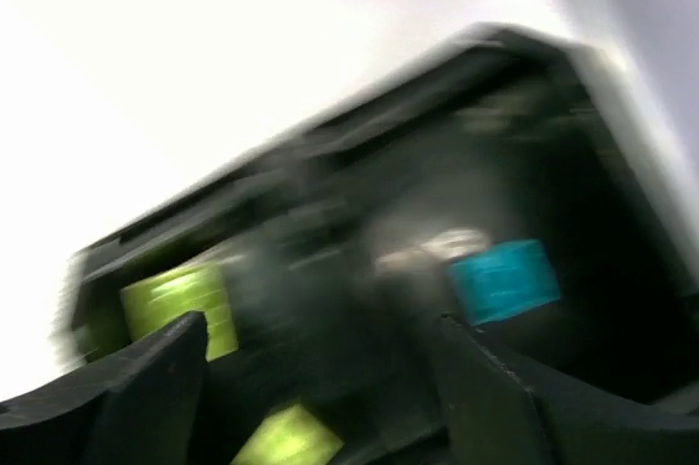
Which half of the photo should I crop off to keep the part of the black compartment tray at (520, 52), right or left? left
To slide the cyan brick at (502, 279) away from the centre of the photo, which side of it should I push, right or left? left
